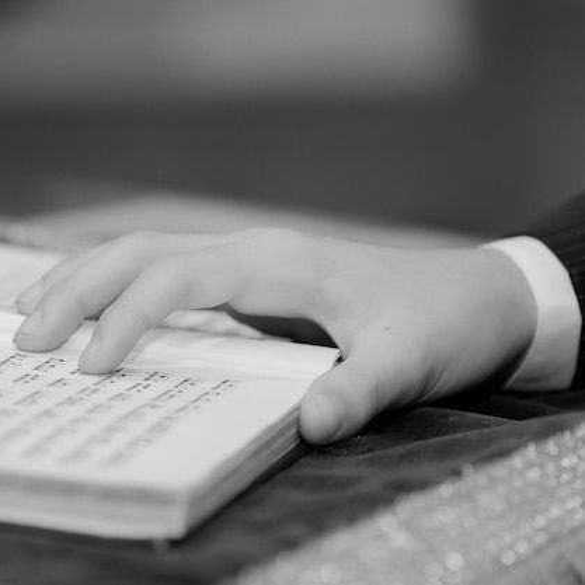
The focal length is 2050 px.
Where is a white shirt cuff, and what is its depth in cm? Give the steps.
Position in the image: (549, 317)
Endpoints: (535, 239), (554, 389)
Size in pixels = √((554 - 535)² + (389 - 239)²) = 151 px
Physical size ≈ 5.2 cm
Distance = focal length × physical size / size in pixels = 2050 × 5.2 / 151 = 70.6 cm
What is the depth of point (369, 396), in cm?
60.4
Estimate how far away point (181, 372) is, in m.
0.614
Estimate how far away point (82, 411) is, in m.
0.563
